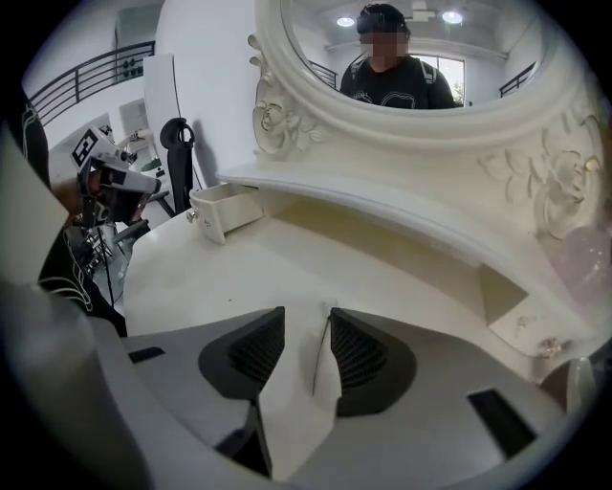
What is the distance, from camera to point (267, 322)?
7.8 centimetres

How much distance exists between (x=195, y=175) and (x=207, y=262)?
135.2 cm

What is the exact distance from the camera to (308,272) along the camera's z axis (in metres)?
0.181

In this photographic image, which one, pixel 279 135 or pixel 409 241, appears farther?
pixel 279 135

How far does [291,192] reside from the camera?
177 mm

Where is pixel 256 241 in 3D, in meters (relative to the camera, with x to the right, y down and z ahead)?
(-0.086, 0.000, 0.233)

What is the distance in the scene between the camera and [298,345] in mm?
116

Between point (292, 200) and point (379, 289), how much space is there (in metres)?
0.253

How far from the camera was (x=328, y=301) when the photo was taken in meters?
0.148

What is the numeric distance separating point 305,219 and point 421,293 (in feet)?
0.730

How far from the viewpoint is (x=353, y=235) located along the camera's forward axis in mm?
232

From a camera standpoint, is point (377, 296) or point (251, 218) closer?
point (377, 296)

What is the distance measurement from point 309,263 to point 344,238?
76 millimetres

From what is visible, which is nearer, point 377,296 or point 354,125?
point 377,296

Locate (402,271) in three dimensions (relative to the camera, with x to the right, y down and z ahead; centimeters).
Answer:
(12.5, 4.0, 17.1)

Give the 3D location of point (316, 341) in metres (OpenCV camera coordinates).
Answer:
(0.007, 0.092, 0.118)

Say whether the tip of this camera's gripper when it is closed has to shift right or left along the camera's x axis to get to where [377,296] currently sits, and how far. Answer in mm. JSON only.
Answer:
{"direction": "right", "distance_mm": 85}

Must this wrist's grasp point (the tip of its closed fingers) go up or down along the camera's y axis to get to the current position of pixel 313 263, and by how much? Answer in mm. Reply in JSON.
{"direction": "up", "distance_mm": 23}

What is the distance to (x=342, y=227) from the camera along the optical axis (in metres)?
0.251

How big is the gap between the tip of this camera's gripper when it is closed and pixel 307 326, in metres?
0.038

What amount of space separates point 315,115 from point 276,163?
0.145m

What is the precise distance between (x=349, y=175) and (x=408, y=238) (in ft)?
0.478

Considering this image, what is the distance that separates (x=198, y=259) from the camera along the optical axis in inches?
8.07

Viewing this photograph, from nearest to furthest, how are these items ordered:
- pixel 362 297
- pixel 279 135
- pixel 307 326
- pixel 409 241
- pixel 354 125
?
pixel 307 326, pixel 362 297, pixel 354 125, pixel 409 241, pixel 279 135

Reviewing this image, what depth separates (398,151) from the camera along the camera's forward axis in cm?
16.0

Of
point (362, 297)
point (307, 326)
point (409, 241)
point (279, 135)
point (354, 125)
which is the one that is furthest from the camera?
point (279, 135)

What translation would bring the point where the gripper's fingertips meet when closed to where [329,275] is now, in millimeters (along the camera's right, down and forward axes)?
(33, -11, 69)
